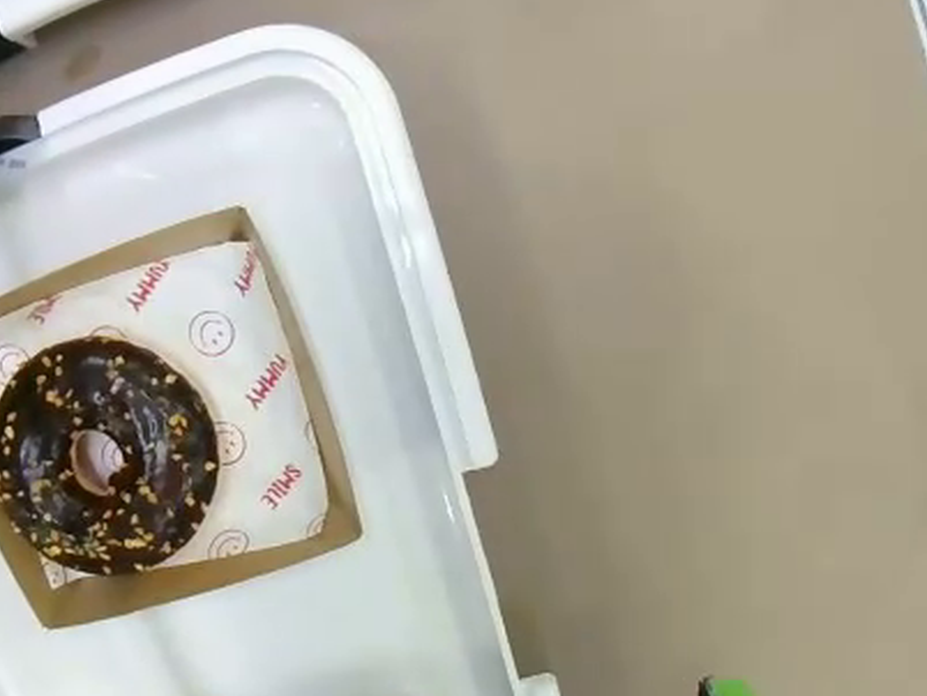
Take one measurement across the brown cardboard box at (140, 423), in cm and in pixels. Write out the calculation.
Actual span ≈ 13.6 cm
Edges: (78, 262), (205, 592)
Span in pixels = √((205 - 78)² + (592 - 262)²) = 354 px
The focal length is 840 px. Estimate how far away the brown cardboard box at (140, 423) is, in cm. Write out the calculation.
Distance = focal length × actual span / span in pixels = 840 × 13.6 / 354 = 32.3 cm
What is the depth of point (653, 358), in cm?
32.8
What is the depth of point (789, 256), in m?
0.315
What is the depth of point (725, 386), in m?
0.331
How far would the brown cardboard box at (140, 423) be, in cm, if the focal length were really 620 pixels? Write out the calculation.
Distance = focal length × actual span / span in pixels = 620 × 13.6 / 354 = 23.8 cm
